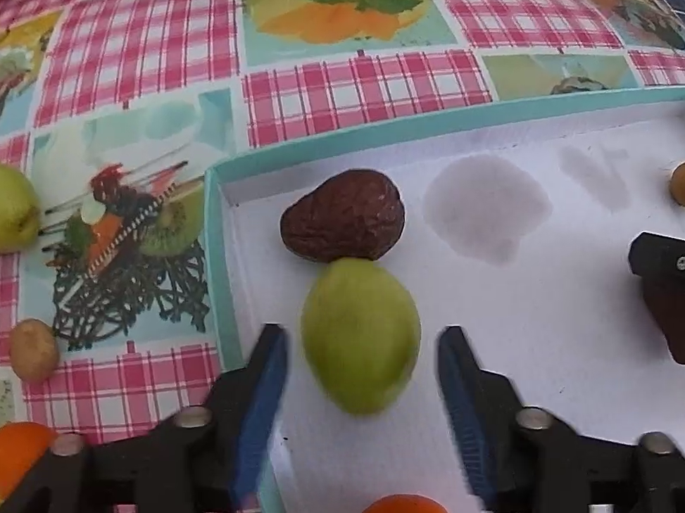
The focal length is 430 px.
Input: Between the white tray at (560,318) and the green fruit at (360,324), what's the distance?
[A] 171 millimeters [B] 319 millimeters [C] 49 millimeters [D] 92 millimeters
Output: [D]
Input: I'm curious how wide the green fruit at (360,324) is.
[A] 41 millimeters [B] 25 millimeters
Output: [A]
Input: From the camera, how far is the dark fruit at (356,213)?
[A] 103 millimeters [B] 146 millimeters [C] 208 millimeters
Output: [B]
